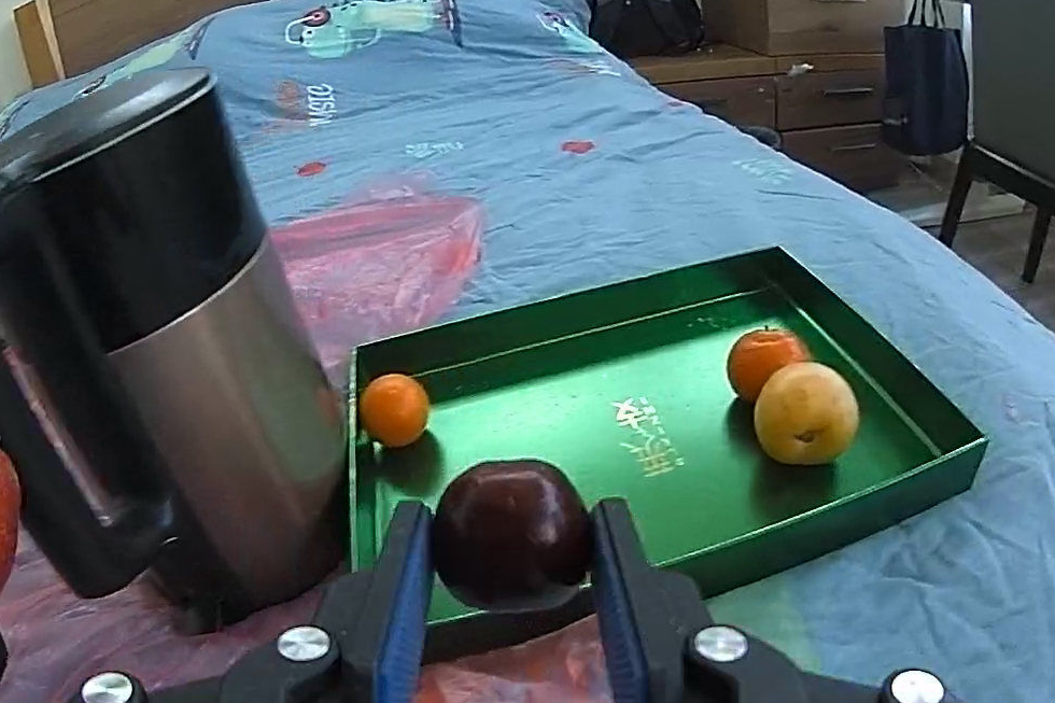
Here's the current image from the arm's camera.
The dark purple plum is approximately 2.8 centimetres in width.
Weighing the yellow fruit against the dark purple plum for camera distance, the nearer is the dark purple plum.
